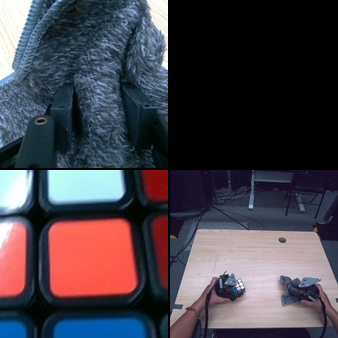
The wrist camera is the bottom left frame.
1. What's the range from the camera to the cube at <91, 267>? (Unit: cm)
6.0cm.
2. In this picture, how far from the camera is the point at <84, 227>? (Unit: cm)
6.4cm.
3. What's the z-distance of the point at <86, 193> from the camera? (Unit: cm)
6.8cm.
